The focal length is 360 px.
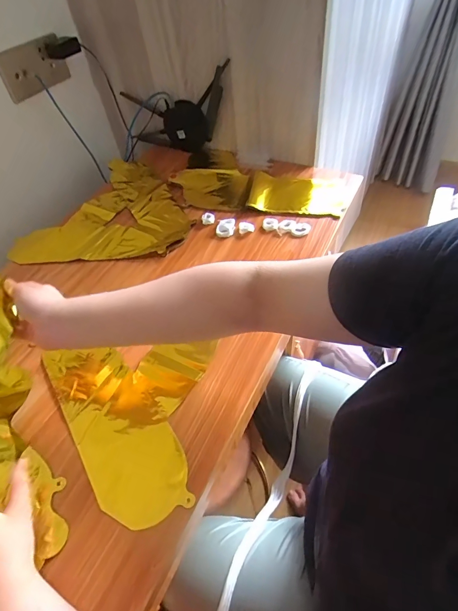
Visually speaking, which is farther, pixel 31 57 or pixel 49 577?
pixel 31 57

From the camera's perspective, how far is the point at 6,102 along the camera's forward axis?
81.5cm

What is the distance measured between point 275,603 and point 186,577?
140mm

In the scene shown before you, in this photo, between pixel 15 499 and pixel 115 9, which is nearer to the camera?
pixel 15 499

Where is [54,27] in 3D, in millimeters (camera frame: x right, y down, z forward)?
(-409, -652, 835)

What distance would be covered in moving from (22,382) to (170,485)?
27.0 cm

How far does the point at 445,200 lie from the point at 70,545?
1.363 m

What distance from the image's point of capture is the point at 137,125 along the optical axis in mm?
930

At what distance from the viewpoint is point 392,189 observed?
1.864m

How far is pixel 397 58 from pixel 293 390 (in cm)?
136.2

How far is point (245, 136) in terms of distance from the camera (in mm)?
928

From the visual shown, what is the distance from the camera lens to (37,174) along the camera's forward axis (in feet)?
3.077

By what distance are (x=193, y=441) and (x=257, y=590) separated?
25.0 cm

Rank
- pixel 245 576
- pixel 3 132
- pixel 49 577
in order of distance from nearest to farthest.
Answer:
1. pixel 49 577
2. pixel 245 576
3. pixel 3 132

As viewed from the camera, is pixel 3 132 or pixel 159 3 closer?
pixel 159 3

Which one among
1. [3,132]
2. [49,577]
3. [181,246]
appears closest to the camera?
[49,577]

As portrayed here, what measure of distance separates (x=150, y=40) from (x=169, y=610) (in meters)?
1.058

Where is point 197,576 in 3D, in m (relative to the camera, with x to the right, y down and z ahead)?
(-0.048, 0.417, 0.549)

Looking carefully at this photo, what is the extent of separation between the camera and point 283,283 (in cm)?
38.8

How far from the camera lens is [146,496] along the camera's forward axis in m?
0.409

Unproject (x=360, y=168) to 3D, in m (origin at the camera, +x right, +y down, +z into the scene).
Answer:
(0.801, -0.829, 2.163)

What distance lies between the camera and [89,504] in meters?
0.421

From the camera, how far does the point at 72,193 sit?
97.6 centimetres
